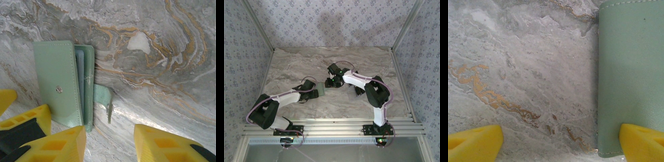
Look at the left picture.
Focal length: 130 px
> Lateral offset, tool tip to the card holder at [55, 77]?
left: 6.1 centimetres
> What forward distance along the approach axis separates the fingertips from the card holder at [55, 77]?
6.8 centimetres
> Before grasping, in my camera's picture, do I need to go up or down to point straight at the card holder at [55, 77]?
up
